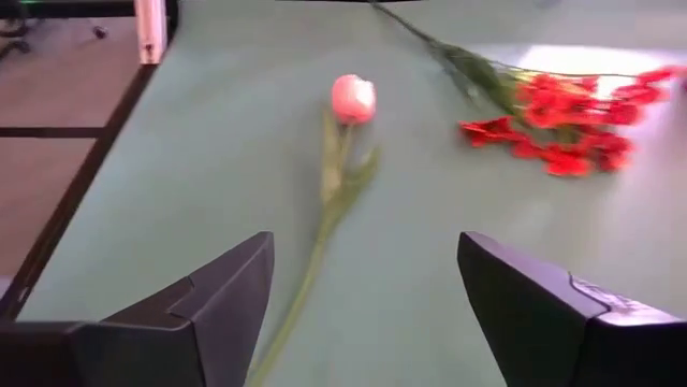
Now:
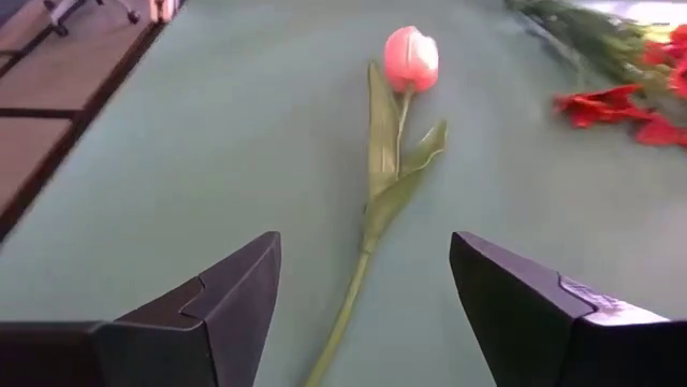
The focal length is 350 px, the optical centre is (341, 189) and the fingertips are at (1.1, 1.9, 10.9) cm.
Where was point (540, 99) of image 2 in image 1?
[448, 126]
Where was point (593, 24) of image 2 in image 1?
[483, 69]
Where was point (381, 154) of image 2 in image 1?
[330, 173]
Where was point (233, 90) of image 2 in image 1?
[217, 123]
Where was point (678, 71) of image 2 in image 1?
[535, 107]
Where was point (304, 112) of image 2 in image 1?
[271, 140]
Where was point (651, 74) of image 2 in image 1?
[521, 108]
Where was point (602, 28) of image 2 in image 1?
[489, 72]
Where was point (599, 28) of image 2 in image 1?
[487, 72]
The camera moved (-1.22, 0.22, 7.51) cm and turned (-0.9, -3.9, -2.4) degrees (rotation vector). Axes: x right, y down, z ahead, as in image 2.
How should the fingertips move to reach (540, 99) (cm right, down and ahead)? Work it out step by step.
Same point in image 1: (448, 126)
Lens distortion: small
Without the rotation = (448, 126) rotated by (0.9, 3.9, 2.4) degrees = (478, 124)
Shift in x = 478 - 540 = -62 px
Pixels from centre = 478 - 341 = 137 px
Depth = (focal length × move right - pixels from centre × move ahead) / shift = (350 × (-1.22) - 137 × 7.51) / (-62) = (-427 - 1028.87) / (-62) = -1455.87 / (-62) = 23.5 cm
Right of the camera = (x - centre x) × depth / focal length = (540 - 341) × 23.5 / 350 = 13.4 cm
Down from the camera = (y - centre y) × depth / focal length = (99 - 189) × 23.5 / 350 = -6.0 cm
From the fingertips = (right, down, depth) - fingertips = (13.4, -6.0, 23.5) - (1.1, 1.9, 10.9) = (12.3, -7.9, 12.6) cm
If I closed now, would that point be between the fingertips? no
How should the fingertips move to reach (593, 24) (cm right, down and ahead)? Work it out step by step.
Same point in image 1: (483, 69)
Lens distortion: small
Without the rotation = (483, 69) rotated by (0.9, 3.9, 2.4) degrees = (518, 66)
Shift in x = 518 - 593 = -75 px
Pixels from centre = 518 - 341 = 177 px
Depth = (focal length × move right - pixels from centre × move ahead) / shift = (350 × (-1.22) - 177 × 7.51) / (-75) = (-427 - 1329.27) / (-75) = -1756.27 / (-75) = 23.4 cm
Right of the camera ≈ 17.0 cm
Down from the camera ≈ -11.3 cm
From the fingertips = (right, down, depth) - fingertips = (17.0, -11.3, 23.4) - (1.1, 1.9, 10.9) = (15.9, -13.2, 12.5) cm
If I closed now, would that point be between the fingertips? no
